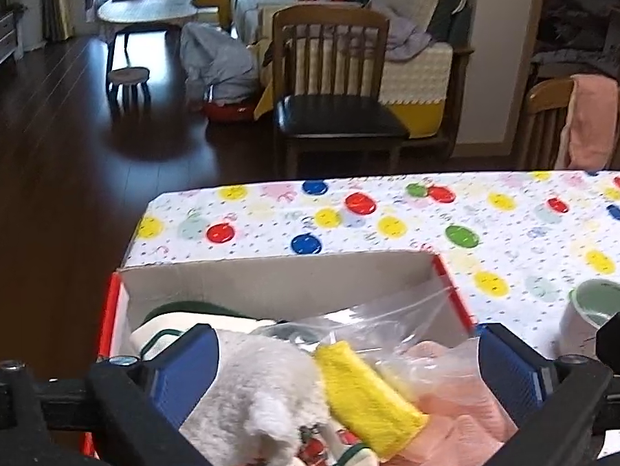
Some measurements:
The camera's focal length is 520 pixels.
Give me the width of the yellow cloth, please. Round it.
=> 0.04 metres
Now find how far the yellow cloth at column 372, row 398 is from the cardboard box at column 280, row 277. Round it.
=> 0.14 metres
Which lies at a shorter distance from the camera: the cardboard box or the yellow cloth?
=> The yellow cloth
